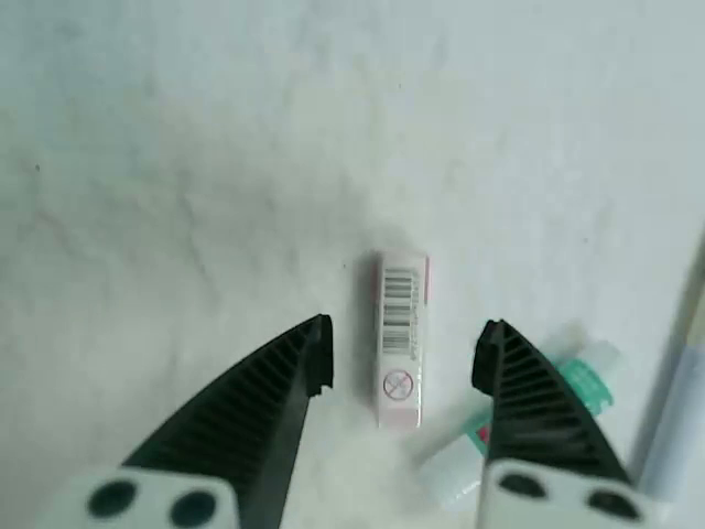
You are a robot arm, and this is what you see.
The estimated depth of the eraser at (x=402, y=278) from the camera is 18 cm.
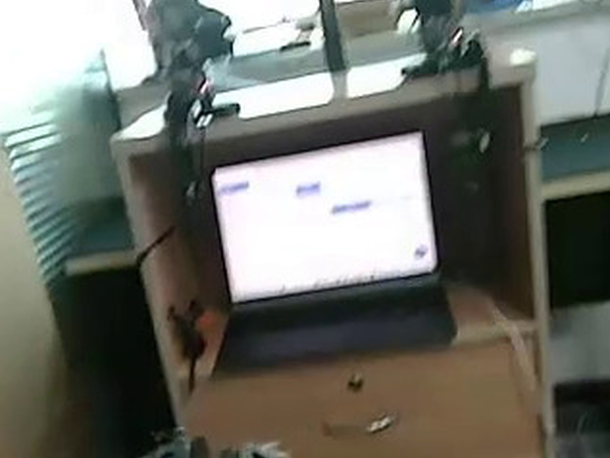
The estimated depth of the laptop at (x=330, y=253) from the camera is 131 cm.
